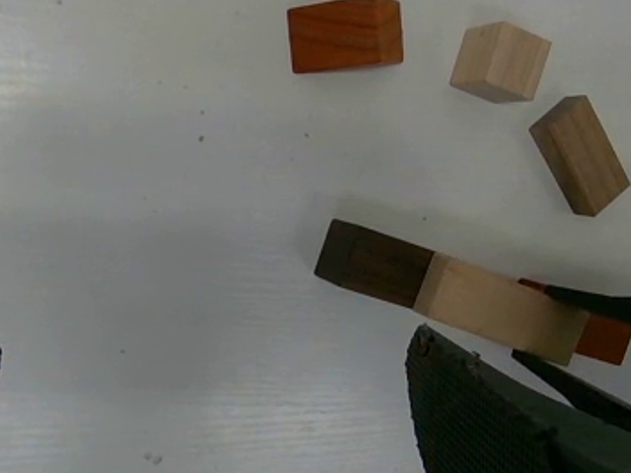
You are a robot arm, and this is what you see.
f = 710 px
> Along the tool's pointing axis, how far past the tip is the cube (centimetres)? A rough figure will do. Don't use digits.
twenty centimetres
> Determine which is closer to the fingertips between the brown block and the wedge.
the wedge
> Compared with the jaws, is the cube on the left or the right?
right
